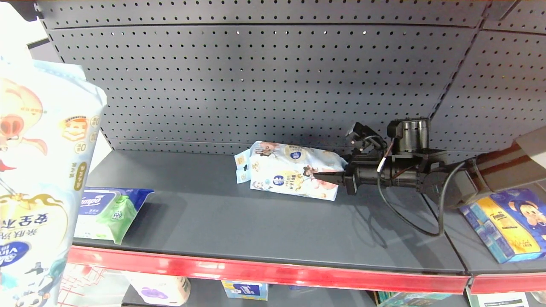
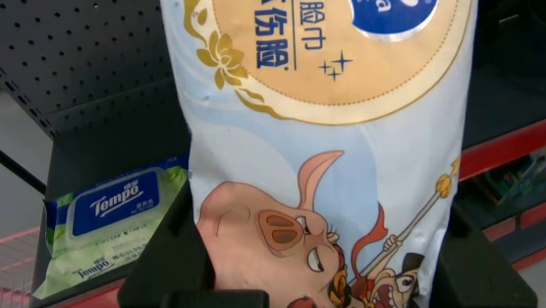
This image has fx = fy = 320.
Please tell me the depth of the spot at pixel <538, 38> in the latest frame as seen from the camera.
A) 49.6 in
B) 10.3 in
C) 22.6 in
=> C
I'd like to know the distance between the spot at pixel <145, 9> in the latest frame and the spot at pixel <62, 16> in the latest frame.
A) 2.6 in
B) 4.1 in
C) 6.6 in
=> B
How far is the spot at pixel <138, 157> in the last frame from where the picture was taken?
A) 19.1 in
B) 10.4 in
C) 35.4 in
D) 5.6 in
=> A
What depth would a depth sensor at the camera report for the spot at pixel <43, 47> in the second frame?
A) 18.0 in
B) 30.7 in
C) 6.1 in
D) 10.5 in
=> A
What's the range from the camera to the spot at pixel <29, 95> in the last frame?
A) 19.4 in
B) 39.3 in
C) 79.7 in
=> A
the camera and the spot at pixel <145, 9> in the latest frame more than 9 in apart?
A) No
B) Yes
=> B
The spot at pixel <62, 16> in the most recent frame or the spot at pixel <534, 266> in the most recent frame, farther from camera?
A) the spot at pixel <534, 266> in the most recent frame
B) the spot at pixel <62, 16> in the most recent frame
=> A
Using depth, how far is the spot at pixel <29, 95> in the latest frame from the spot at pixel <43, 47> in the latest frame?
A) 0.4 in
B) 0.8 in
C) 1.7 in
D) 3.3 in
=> D
